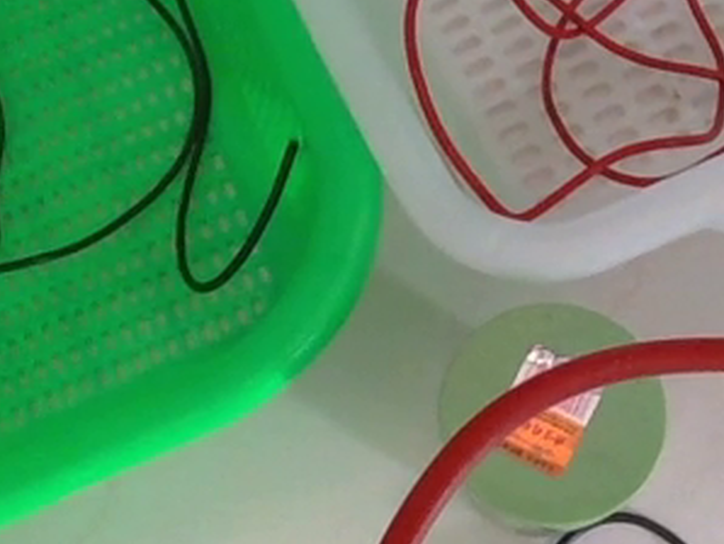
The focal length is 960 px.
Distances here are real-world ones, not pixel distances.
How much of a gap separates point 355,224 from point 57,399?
0.152 meters

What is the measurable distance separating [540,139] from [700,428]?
109 mm

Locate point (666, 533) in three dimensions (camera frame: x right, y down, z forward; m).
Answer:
(0.094, 0.081, 0.293)

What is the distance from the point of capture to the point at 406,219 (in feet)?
1.101

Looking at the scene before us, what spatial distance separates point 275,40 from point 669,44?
152 millimetres

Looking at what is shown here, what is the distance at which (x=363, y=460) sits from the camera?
1.030 feet

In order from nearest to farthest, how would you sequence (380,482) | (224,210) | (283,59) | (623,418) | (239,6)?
1. (623,418)
2. (283,59)
3. (239,6)
4. (380,482)
5. (224,210)

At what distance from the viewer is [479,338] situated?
21.5cm

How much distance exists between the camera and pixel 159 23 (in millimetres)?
367

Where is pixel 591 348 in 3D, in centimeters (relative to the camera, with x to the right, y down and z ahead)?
(5.1, 1.7, 21.1)

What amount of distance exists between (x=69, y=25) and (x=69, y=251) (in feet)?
0.307

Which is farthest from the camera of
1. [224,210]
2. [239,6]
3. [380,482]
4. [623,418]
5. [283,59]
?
[224,210]

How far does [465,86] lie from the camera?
33.9cm

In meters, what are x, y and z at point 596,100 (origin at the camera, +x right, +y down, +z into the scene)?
(0.080, -0.059, 0.331)

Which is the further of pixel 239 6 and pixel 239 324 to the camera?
pixel 239 324

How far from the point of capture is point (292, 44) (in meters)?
0.252

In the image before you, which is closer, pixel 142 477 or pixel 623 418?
pixel 623 418

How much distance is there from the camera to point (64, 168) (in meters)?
0.355

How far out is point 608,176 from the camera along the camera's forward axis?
0.324 metres

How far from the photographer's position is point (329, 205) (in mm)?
239

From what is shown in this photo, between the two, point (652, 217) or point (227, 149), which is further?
point (227, 149)

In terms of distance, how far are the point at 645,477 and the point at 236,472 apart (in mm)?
158

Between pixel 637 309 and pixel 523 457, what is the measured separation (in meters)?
0.127
